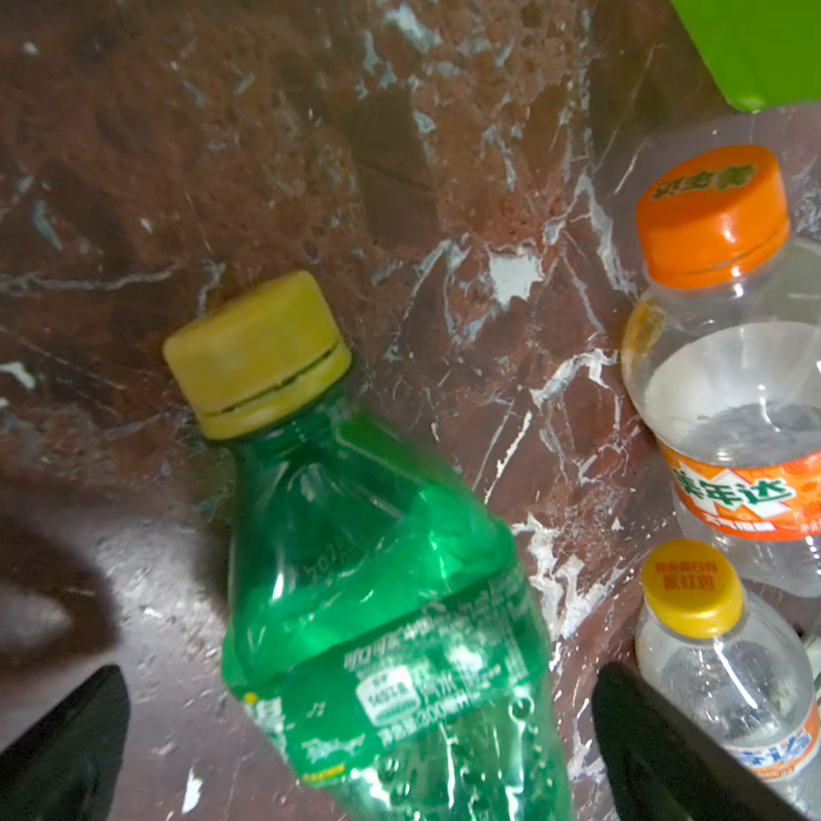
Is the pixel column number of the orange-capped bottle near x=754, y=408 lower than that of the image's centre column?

no

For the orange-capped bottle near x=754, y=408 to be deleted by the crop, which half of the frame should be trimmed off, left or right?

right

